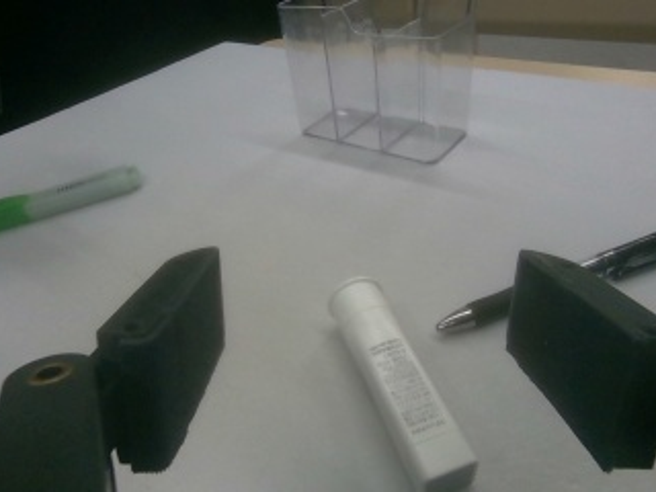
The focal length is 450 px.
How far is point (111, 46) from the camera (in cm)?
74.9
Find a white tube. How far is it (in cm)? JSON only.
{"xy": [404, 390], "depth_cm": 15.9}
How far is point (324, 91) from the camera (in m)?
0.333
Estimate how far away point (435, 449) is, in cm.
14.2
